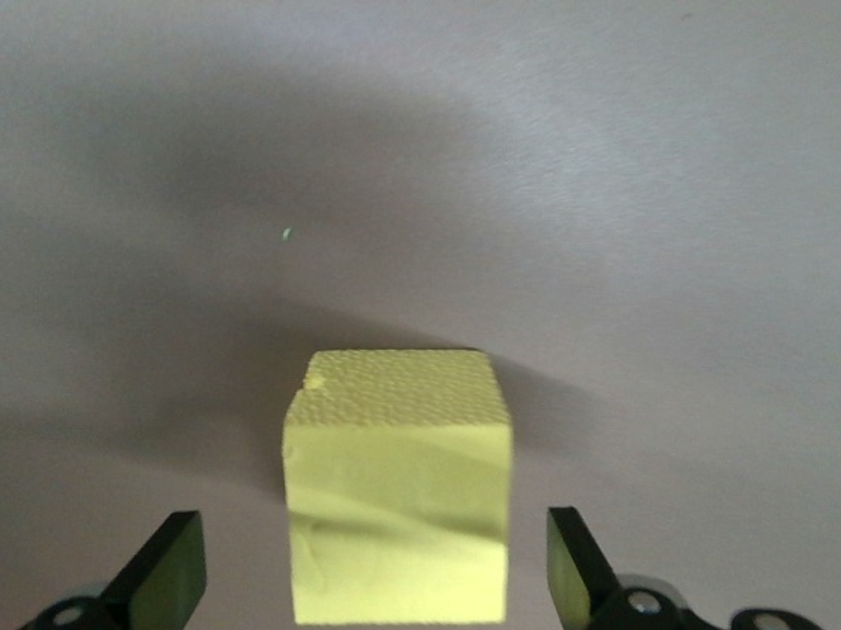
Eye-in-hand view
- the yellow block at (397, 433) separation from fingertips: 0.034 m
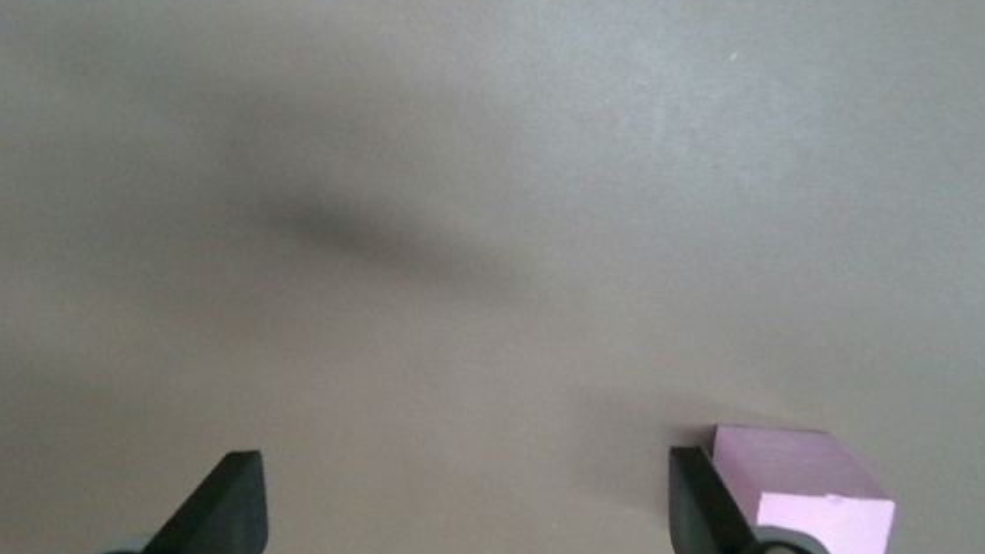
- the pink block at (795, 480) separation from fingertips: 0.211 m
